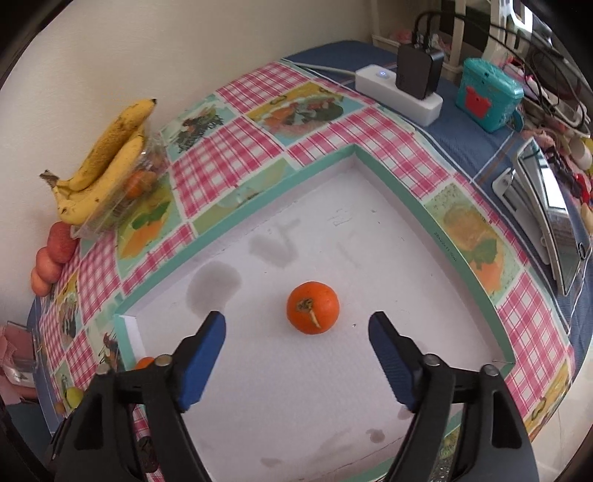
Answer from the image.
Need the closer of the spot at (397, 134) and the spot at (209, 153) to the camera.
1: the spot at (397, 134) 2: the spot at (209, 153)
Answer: 1
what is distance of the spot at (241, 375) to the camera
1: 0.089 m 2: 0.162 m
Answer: 2
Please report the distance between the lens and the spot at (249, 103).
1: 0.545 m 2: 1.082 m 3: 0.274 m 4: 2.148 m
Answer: 3
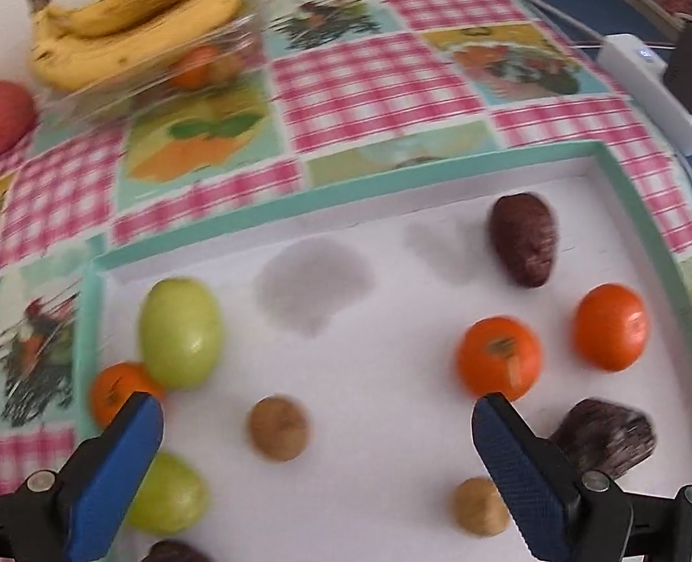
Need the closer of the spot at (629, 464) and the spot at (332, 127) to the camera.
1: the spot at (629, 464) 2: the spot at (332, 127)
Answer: 1
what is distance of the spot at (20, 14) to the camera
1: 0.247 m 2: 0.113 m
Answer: 1
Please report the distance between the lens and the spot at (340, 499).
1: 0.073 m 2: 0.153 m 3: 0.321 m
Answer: 2
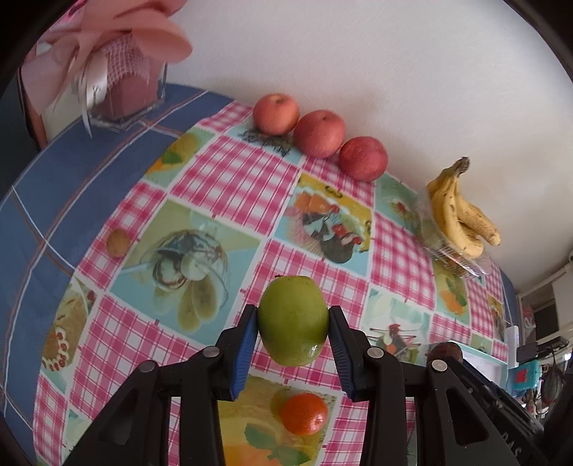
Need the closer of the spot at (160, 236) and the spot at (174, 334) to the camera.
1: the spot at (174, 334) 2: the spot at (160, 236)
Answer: 1
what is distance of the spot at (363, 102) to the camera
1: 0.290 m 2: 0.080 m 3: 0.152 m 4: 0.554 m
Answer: 1
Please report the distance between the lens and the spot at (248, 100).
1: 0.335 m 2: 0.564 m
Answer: 1
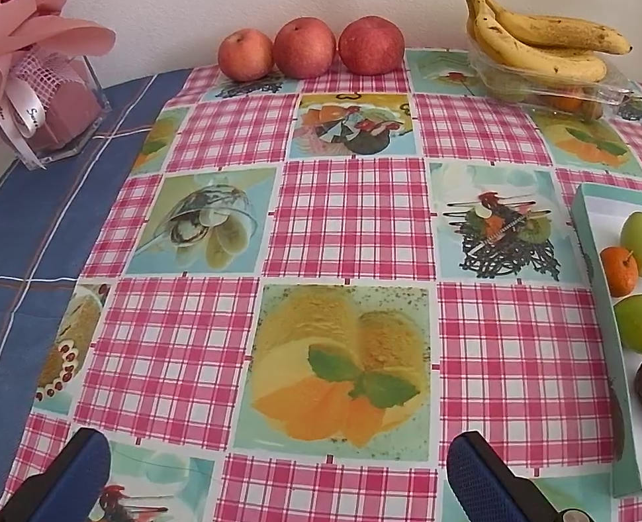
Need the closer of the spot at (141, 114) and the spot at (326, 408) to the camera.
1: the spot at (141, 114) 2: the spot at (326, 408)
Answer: 2
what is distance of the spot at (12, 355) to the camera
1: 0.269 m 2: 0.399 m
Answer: 1
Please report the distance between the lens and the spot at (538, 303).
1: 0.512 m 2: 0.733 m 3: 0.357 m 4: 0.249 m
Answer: 4
